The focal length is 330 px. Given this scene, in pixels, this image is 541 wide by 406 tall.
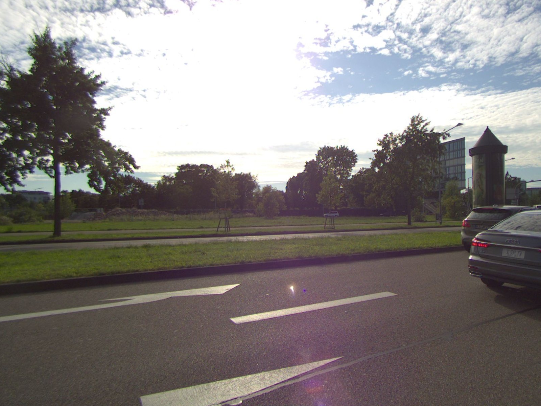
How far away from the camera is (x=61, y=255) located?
25.6ft

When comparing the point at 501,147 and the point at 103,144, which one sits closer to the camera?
the point at 501,147

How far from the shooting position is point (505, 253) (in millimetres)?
4966

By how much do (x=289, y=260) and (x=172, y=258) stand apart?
9.09ft

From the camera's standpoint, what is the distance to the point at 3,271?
20.6ft

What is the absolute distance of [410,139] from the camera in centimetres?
3182

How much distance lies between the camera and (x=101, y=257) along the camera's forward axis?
775 cm

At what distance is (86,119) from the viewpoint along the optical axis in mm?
17765

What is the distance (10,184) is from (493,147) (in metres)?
26.1

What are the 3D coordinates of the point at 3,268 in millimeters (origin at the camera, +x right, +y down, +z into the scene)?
(-5002, 1190, 6494)

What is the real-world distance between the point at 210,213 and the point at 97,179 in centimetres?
4916

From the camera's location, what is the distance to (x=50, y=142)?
62.3 ft

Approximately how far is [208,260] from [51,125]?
54.6 ft

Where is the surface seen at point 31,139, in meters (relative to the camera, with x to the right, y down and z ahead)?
(-13.31, -3.42, 19.32)

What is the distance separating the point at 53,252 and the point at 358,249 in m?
8.06

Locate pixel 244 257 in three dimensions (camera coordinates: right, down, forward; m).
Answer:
(-0.61, 1.26, 7.97)

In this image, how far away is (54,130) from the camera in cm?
1924

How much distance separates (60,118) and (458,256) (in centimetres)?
1870

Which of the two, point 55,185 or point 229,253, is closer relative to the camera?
point 229,253

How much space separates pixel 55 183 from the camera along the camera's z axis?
19157 millimetres

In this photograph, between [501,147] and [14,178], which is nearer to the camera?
[501,147]

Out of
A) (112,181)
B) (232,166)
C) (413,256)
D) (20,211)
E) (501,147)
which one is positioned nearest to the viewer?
(413,256)

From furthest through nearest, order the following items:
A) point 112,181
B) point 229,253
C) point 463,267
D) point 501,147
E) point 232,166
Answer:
point 232,166
point 112,181
point 501,147
point 229,253
point 463,267
